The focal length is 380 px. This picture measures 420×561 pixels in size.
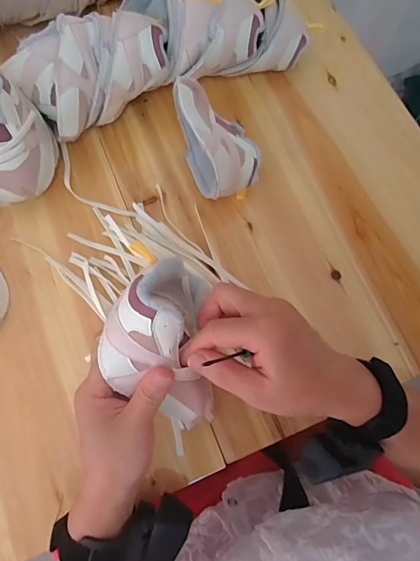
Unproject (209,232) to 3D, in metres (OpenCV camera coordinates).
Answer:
(-0.001, -0.056, 0.437)

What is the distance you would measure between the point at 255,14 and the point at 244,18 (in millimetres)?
20

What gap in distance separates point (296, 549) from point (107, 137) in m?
0.458

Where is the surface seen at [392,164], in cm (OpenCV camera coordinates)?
(22.6, -14.3, 46.9)

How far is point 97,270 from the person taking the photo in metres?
0.411

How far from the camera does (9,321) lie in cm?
39.5

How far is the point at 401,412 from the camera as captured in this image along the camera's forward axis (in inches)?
11.27

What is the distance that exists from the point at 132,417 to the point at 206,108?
303 mm

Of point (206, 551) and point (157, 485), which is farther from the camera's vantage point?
point (206, 551)

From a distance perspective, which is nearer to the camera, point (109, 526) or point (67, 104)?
point (109, 526)

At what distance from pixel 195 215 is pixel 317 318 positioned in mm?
177

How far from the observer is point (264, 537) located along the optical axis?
12.58 inches

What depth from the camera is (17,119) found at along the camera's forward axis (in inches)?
14.48

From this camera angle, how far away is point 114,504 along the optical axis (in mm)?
283

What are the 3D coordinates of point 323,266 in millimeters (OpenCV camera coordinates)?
(127, -17, 430)

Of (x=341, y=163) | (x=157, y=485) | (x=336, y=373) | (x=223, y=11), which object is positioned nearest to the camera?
(x=336, y=373)

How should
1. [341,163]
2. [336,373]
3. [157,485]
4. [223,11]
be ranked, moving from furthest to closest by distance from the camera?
[341,163]
[223,11]
[157,485]
[336,373]

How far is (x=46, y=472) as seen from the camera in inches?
14.23

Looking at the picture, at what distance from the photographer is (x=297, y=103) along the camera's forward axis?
1.596ft

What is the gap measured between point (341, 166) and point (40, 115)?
0.353 metres

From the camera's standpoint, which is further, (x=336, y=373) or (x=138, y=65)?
(x=138, y=65)

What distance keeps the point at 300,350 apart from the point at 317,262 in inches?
7.51

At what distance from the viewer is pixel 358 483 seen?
469 millimetres
